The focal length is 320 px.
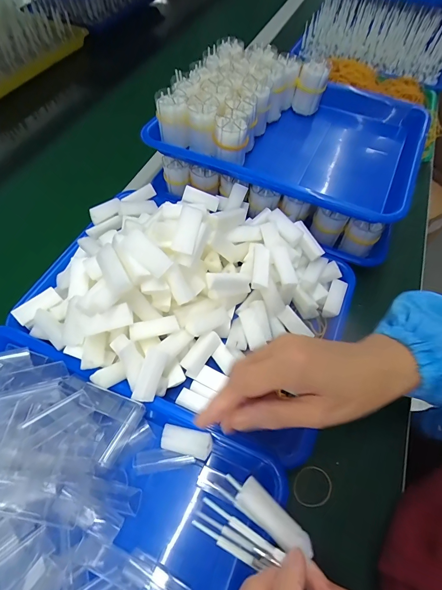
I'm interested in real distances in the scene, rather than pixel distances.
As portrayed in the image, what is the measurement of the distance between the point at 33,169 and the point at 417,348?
0.720m

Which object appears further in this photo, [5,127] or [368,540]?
[5,127]

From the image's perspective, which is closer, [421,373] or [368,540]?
[421,373]

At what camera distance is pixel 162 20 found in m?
0.953

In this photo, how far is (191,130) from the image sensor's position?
0.380 meters

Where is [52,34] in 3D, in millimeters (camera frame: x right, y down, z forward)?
(-349, -538, 661)

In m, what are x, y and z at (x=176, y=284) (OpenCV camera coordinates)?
(-0.042, -0.010, 0.305)

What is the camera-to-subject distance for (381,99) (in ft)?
1.469

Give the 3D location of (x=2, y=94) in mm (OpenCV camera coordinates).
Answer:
(-411, -377, 599)

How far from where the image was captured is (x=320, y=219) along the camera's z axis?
15.18 inches

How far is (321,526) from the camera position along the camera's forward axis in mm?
282

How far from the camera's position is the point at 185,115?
0.365 m

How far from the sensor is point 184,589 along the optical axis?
0.801ft

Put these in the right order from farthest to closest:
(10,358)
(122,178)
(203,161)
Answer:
(122,178)
(203,161)
(10,358)

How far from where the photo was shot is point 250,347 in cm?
32.5

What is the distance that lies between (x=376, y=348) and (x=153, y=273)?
0.197m

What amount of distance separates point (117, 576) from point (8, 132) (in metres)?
0.764

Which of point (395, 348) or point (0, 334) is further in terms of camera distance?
point (0, 334)

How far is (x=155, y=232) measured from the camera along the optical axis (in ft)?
1.046

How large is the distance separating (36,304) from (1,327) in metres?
0.041

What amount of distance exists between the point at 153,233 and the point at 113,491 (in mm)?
233

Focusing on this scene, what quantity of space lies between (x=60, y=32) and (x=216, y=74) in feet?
1.698

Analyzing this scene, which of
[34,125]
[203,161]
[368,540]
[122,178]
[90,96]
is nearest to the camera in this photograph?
[368,540]
